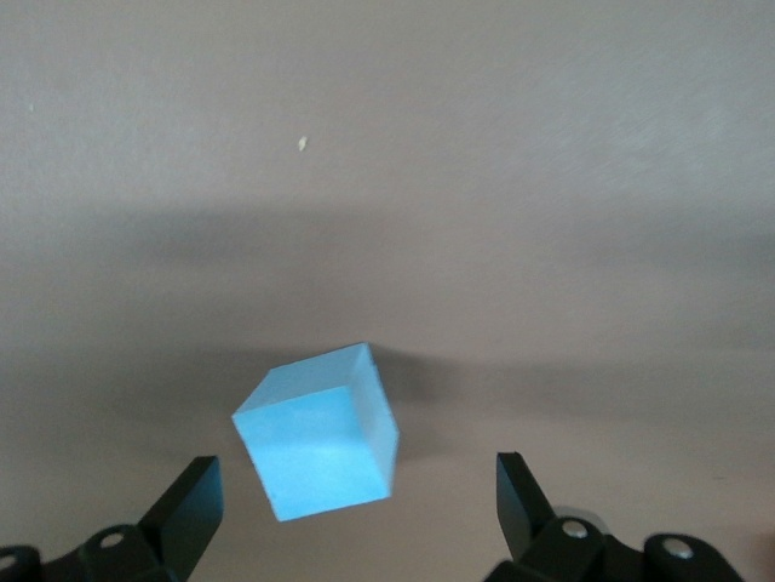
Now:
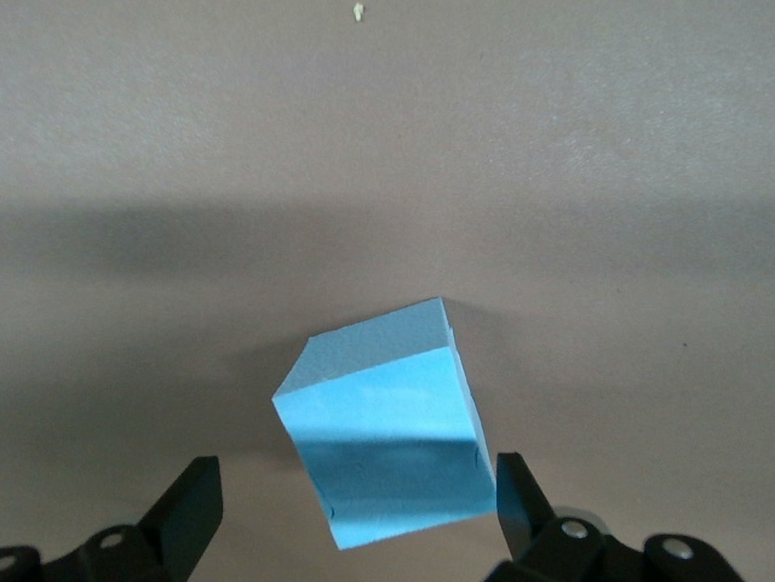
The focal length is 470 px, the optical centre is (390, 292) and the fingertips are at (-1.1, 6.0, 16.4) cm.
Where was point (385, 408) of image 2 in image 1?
[308, 425]
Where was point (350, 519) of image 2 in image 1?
[283, 499]
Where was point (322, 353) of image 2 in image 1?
[274, 383]
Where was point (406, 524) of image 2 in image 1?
[321, 504]
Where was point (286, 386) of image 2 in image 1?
[243, 407]
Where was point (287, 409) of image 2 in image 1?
[242, 423]
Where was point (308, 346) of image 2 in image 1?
[267, 376]
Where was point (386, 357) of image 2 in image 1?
[310, 389]
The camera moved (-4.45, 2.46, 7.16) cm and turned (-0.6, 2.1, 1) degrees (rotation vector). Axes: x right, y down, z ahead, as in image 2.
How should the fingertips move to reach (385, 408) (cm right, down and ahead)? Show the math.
In image 1: (308, 425)
Lens distortion: small
With the camera's turn undone = (308, 425) rotated by (0.6, -2.1, -1) degrees = (293, 422)
Parallax in x = 293 − 385 = -92 px
Pixels from centre = 293 − 390 = -97 px
Depth = (focal length × move right − pixels from centre × move ahead) ÷ parallax = (470 × (-4.45) − (-97) × 7.16) ÷ (-92) = (-2091.5 − (-694.52)) ÷ (-92) = -1396.98 ÷ (-92) = 15.2 cm
Right of the camera = (x − centre x) × depth ÷ focal length = (385 − 390) × 15.2 ÷ 470 = -0.2 cm
Down from the camera = (y − centre y) × depth ÷ focal length = (408 − 292) × 15.2 ÷ 470 = 3.8 cm
From the fingertips = (right, down, depth) − fingertips = (-0.2, 3.8, 15.2) − (-1.1, 6.0, 16.4) = (0.9, -2.2, -1.2) cm
Would closing now pinch that exact spot? no
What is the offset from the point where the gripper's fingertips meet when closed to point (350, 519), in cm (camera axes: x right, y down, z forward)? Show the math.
In image 1: (283, 499)
Lens distortion: small
With the camera's turn undone = (283, 499) rotated by (0.6, -2.1, -1) degrees = (269, 497)
Parallax in x = 269 − 350 = -81 px
Pixels from centre = 269 − 390 = -121 px
Depth = (focal length × move right − pixels from centre × move ahead) ÷ parallax = (470 × (-4.45) − (-121) × 7.16) ÷ (-81) = (-2091.5 − (-866.36)) ÷ (-81) = -1225.14 ÷ (-81) = 15.1 cm
Right of the camera = (x − centre x) × depth ÷ focal length = (350 − 390) × 15.1 ÷ 470 = -1.3 cm
Down from the camera = (y − centre y) × depth ÷ focal length = (519 − 292) × 15.1 ÷ 470 = 7.3 cm
From the fingertips = (right, down, depth) − fingertips = (-1.3, 7.3, 15.1) − (-1.1, 6.0, 16.4) = (-0.2, 1.3, -1.3) cm
Would closing now pinch that exact spot? maybe
